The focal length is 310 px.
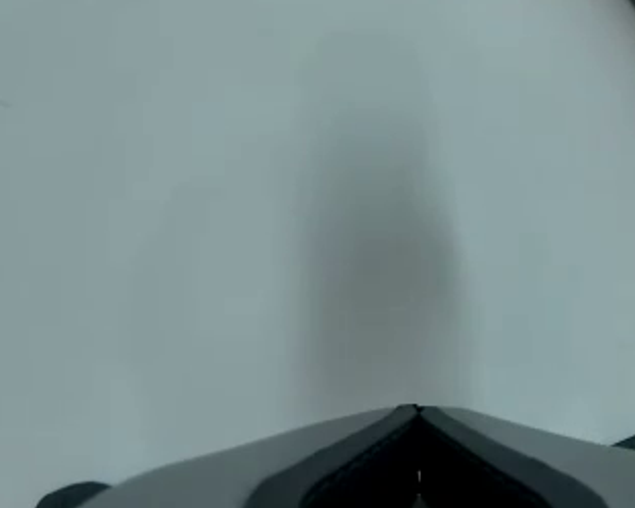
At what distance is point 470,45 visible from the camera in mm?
447

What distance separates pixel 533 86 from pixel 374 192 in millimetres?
459

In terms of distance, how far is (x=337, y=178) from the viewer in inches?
15.10

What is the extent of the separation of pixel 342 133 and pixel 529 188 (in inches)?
14.13

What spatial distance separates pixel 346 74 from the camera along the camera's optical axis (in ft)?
1.285

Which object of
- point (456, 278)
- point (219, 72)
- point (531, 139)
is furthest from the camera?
point (531, 139)

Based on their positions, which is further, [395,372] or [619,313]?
[619,313]

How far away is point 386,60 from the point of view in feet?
1.333

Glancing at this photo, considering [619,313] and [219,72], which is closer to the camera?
[219,72]

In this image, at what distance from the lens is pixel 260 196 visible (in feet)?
1.189

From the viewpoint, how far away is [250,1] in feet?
1.196

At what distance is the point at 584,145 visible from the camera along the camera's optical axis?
51.8 cm

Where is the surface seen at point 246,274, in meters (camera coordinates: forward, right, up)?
(0.355, -0.079, -0.022)

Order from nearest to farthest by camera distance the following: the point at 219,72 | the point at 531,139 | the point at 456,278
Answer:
the point at 219,72 < the point at 456,278 < the point at 531,139

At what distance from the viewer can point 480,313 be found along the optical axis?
42.2cm

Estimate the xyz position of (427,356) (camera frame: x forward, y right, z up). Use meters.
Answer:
(0.399, 0.148, -0.146)

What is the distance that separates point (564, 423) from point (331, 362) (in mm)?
548

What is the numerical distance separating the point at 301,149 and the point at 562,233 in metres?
0.515

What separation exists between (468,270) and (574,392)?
1.385 ft

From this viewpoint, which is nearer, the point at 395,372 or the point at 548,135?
the point at 395,372

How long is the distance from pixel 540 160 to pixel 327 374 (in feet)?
1.767

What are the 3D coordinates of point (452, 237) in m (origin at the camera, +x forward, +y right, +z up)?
(0.416, 0.193, 0.025)

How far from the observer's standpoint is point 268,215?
0.363 metres
